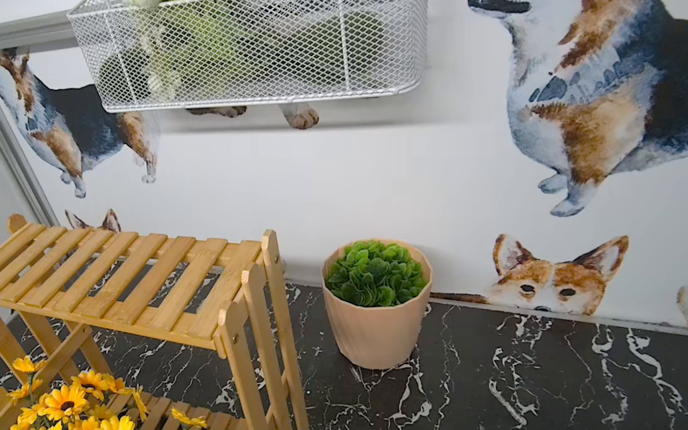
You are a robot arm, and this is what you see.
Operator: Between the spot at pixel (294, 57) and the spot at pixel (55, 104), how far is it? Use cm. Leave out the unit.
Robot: 51.4
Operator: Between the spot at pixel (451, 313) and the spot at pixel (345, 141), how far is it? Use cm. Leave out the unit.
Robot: 28.1
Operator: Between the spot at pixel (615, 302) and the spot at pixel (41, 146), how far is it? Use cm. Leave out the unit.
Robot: 98.3
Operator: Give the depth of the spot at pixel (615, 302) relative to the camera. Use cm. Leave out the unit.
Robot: 65.8
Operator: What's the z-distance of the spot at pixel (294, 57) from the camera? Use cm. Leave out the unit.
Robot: 45.6
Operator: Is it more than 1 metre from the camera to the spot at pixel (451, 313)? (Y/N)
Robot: N
